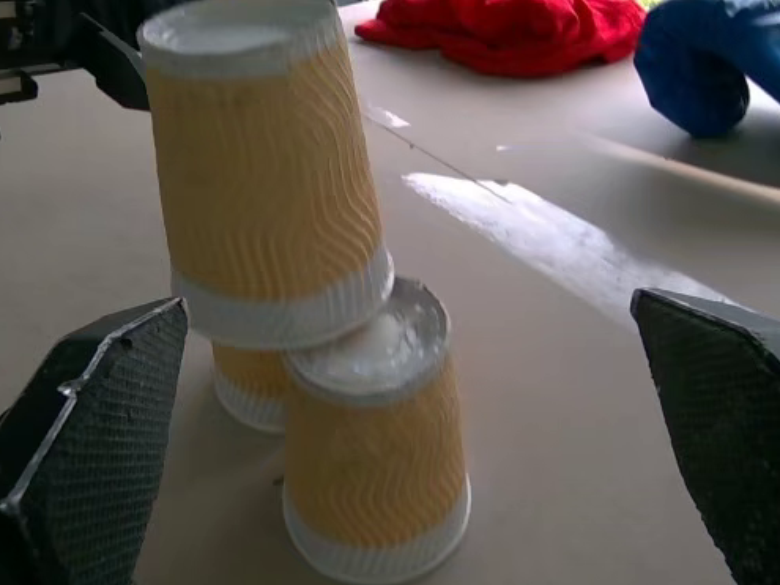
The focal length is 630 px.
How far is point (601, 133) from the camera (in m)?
0.431
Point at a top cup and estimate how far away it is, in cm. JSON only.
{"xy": [282, 265], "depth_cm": 16.2}
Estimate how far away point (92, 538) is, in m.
0.068
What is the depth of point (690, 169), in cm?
38.1
